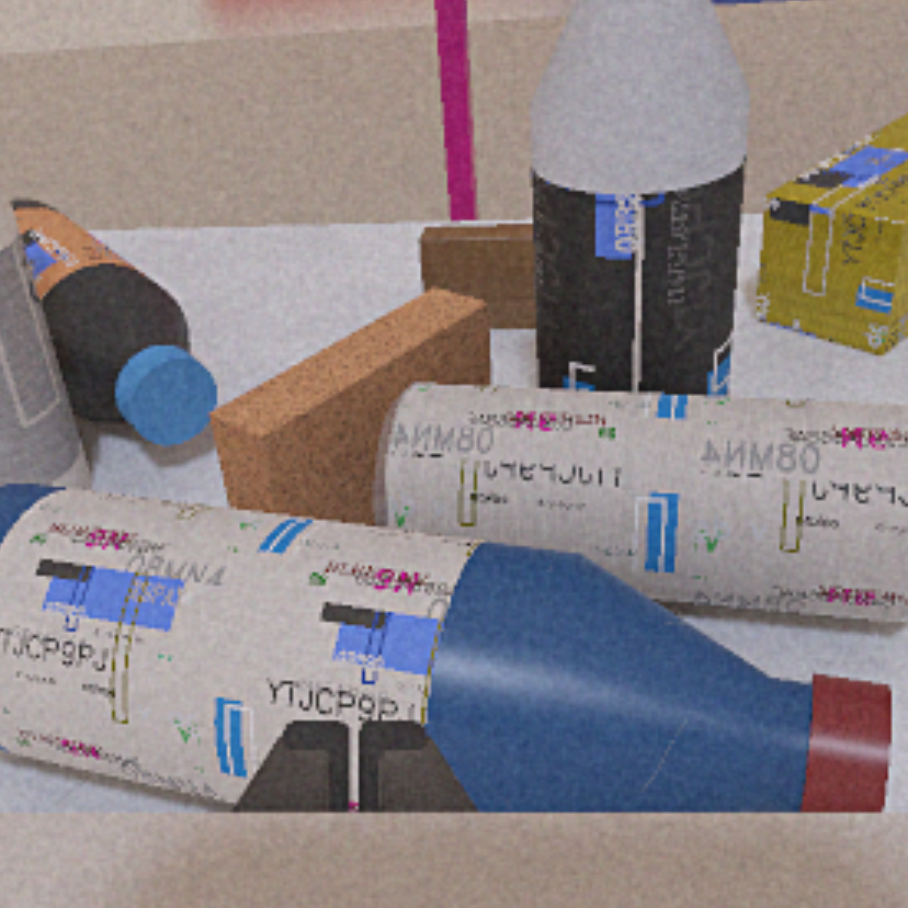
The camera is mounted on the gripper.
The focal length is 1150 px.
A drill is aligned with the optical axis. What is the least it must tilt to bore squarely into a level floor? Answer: 57 deg
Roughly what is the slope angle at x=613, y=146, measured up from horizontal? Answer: 88 deg
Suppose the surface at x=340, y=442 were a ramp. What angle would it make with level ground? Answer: 90 deg
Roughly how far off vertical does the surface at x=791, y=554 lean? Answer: 9 deg
